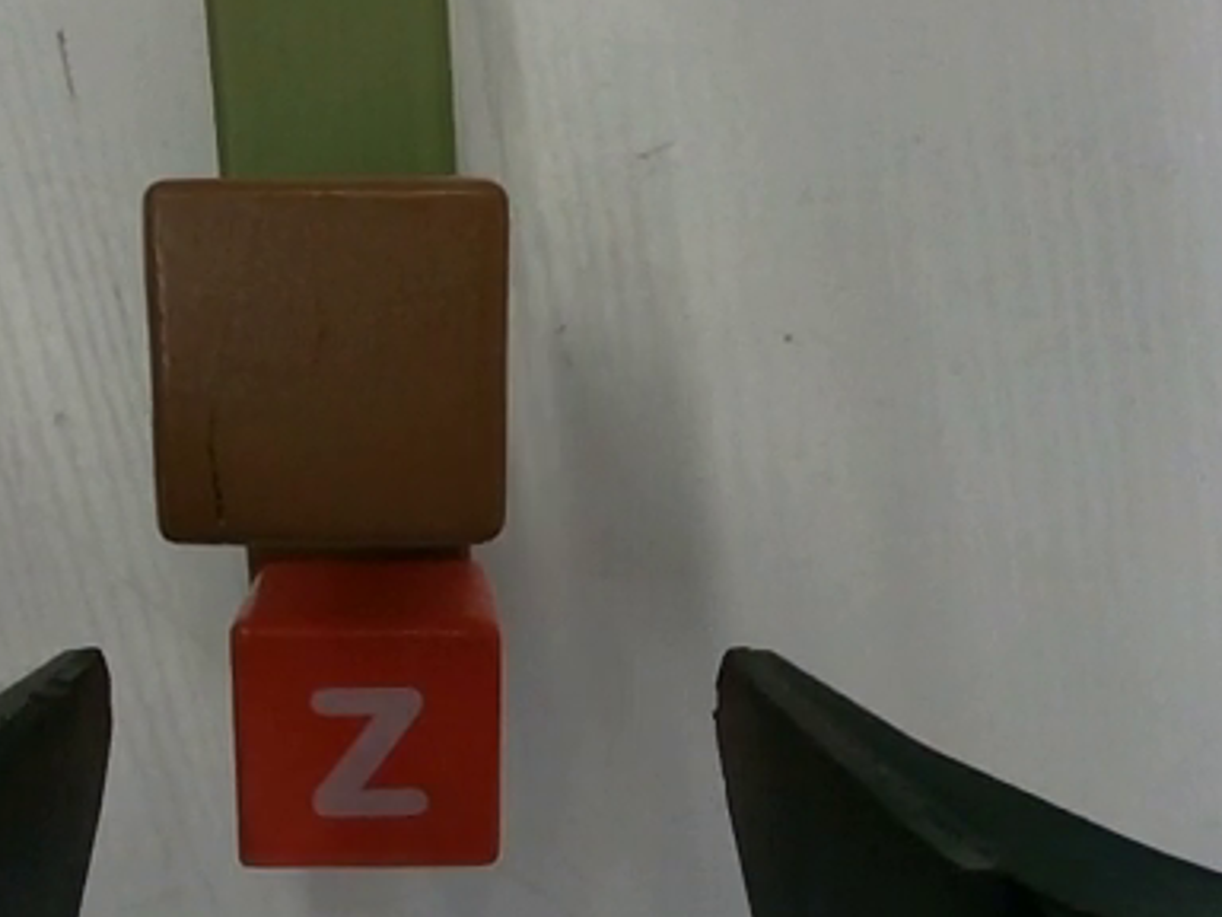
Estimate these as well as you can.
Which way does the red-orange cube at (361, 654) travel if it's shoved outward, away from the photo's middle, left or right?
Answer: left
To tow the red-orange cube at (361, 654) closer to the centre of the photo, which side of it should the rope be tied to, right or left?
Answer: right
